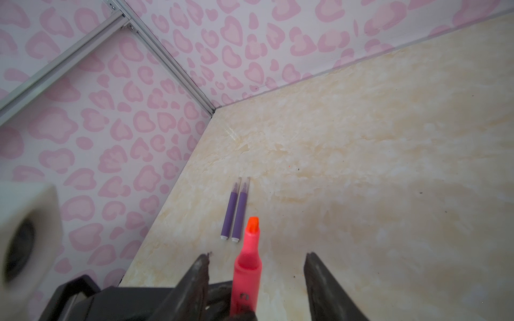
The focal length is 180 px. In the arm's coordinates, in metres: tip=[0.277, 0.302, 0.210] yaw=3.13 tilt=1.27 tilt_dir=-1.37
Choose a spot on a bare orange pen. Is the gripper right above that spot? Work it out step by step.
Bare orange pen: at (245, 283)
Going straight down, the gripper lands at: (253, 263)
Offset right in the image ≈ -0.005 m
Offset up in the image ≈ -0.008 m
Image right, in the arm's axes = (cos(yaw), sin(yaw)) = (cos(3.13), sin(3.13)) = (-1.000, 0.012)
Image up, in the arm's axes = (-sin(yaw), cos(yaw)) = (-0.012, -1.000)
Move = offset right × image right + offset up × image up = -0.005 × (-1.000, 0.012) + (-0.008) × (-0.012, -1.000) = (0.005, 0.008) m
Target = tip + move = (0.277, 0.302) + (0.005, 0.008) = (0.282, 0.310) m
Distance to move = √(0.005² + 0.008²) = 0.009 m
Lined up (within 0.02 m)? 0.009 < 0.02, so yes
